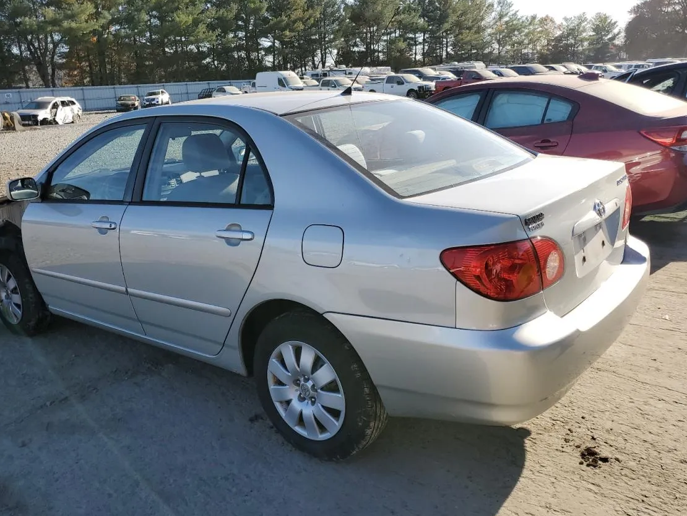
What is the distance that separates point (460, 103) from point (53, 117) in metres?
27.9

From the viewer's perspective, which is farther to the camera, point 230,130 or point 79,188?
point 79,188

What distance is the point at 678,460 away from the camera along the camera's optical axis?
2.72 meters

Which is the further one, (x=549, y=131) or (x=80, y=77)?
(x=80, y=77)

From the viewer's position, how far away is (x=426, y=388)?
7.82ft

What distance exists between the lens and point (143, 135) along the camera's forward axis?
3.48m

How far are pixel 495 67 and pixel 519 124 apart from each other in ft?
110

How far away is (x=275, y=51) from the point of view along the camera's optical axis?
6300 cm

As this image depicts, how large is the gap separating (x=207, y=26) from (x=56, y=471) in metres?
60.4

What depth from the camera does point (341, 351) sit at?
101 inches

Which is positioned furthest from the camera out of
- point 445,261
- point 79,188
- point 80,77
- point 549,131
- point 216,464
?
point 80,77

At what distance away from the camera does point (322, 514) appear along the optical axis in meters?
2.52

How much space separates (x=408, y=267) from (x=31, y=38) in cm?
5869

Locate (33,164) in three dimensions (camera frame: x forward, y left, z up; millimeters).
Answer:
(13869, 7149, 2152)

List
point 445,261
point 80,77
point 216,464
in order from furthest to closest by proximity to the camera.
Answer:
point 80,77 > point 216,464 > point 445,261

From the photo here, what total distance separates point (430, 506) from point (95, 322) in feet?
7.92

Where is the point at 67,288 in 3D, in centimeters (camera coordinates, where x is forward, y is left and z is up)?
(389, 178, -20)

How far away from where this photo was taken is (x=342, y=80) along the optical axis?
113 feet

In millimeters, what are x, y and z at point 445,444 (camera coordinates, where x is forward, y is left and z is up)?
(2960, -495, -902)

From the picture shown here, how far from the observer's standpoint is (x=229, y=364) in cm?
312

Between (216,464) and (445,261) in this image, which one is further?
(216,464)

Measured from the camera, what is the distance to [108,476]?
2.81 meters

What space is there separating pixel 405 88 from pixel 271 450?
3225 centimetres
